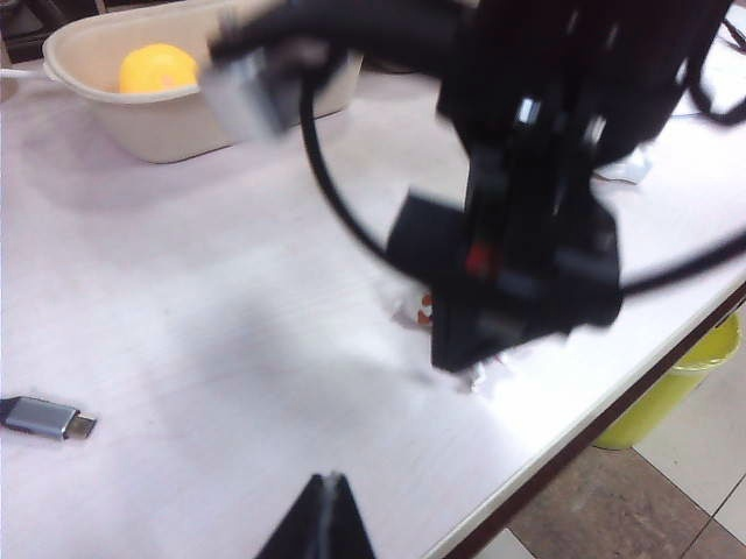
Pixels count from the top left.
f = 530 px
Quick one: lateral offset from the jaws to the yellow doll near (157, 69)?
Left by 11.9 centimeters
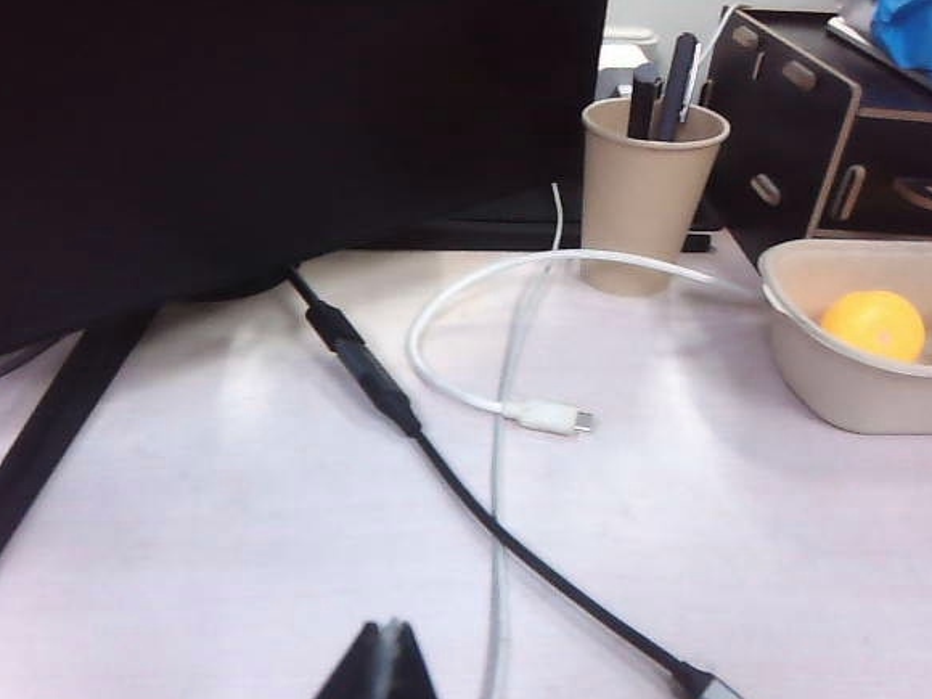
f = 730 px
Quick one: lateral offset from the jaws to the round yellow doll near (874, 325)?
Right by 19.4 centimeters
